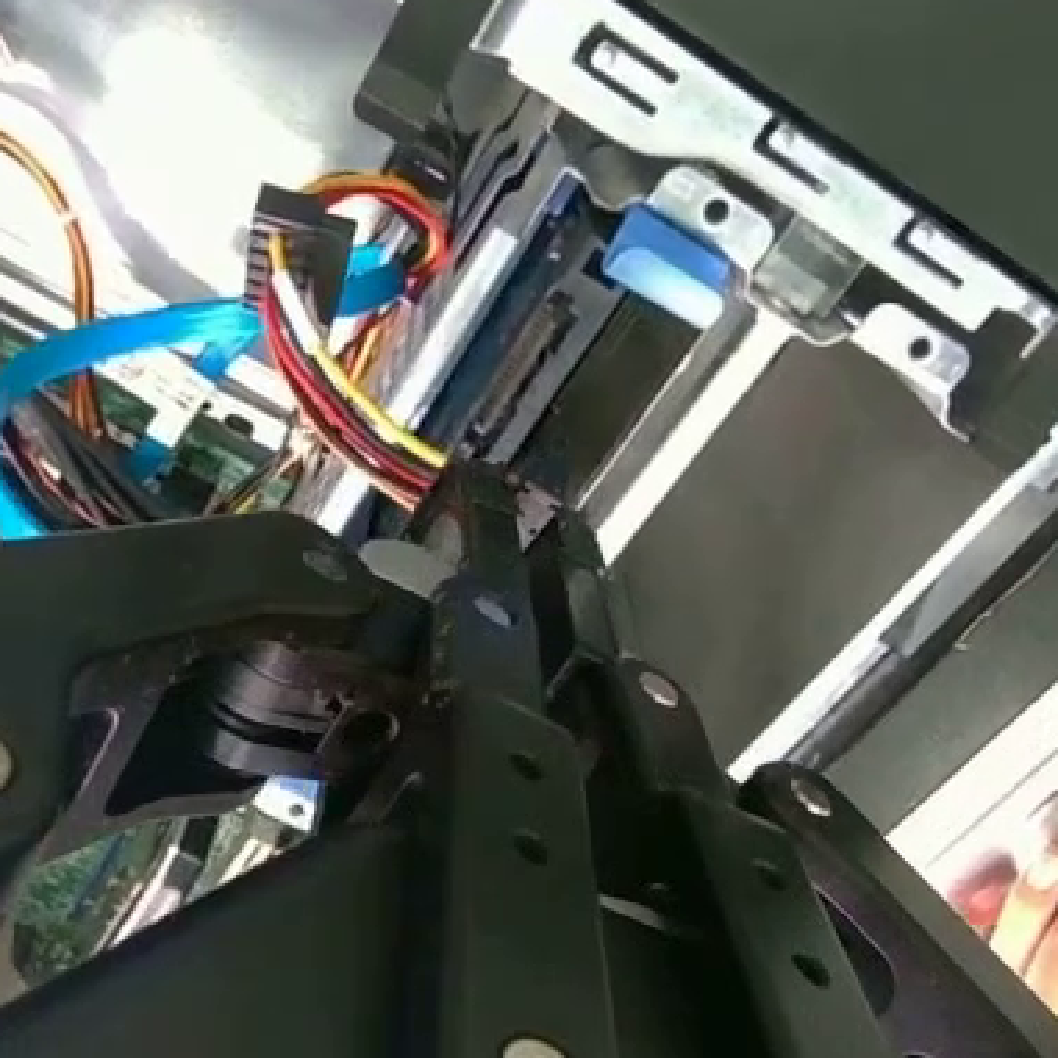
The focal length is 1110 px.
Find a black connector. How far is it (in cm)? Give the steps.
Position in the image: (315, 237)
Endpoints: (249, 243), (344, 265)
Size in pixels = sqrt((344 - 249)^2 + (265 - 243)^2) = 98 px
True size ≈ 1.5 cm
Distance from the camera = focal length * true size / size in pixels = 1110 * 1.5 / 98 = 17.0 cm
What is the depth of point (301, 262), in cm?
16.2
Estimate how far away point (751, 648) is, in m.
0.239
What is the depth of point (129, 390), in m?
0.286
